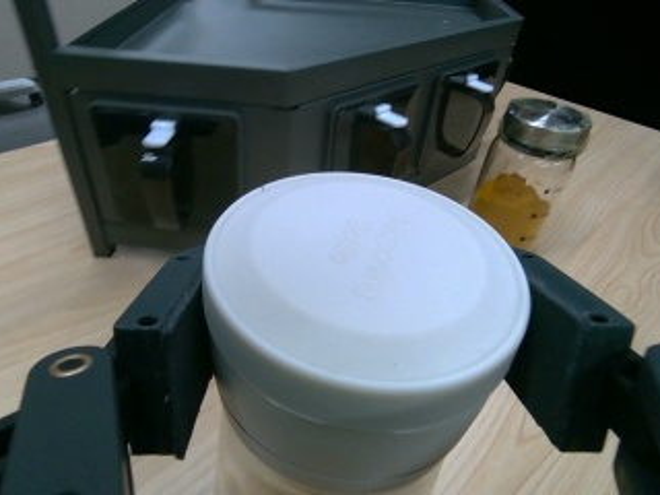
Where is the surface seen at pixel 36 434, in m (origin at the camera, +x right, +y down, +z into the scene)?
(-0.035, 0.022, 0.051)

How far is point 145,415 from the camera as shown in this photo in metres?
0.070

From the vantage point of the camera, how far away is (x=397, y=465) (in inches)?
2.86

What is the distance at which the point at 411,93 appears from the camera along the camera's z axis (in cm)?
27.8

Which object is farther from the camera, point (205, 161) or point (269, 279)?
point (205, 161)

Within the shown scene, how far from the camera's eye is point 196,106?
0.691 ft

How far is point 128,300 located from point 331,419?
217 millimetres

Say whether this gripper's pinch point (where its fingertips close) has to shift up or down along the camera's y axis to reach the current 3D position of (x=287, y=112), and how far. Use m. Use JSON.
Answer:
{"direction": "up", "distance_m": 0.072}

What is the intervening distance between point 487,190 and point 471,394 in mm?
252

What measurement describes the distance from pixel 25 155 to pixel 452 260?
403mm

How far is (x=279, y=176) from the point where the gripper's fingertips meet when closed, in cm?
13.4

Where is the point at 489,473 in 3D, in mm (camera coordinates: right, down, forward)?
(68, 96, 194)

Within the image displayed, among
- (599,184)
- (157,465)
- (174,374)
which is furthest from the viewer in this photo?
(599,184)

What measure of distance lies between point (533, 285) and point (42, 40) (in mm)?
225

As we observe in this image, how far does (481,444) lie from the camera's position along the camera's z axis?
204 mm

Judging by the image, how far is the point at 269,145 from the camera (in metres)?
0.225

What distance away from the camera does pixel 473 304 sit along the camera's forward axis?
0.239 ft

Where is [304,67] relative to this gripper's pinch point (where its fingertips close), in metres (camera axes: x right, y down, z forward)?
(-0.015, -0.091, 0.092)

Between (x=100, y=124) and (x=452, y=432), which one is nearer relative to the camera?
(x=452, y=432)

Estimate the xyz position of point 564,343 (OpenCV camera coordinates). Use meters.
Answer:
(0.038, 0.016, 0.075)

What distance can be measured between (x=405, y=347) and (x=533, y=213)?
25.8cm

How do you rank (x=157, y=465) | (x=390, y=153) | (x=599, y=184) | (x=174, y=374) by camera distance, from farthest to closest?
(x=599, y=184), (x=390, y=153), (x=157, y=465), (x=174, y=374)

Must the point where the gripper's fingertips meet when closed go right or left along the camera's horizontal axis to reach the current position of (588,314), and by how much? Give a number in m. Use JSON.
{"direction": "right", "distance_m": 0.038}

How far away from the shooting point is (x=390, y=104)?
0.867 ft

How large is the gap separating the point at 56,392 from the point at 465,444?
187 mm

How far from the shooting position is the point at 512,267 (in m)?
0.081

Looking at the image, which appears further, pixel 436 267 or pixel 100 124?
pixel 100 124
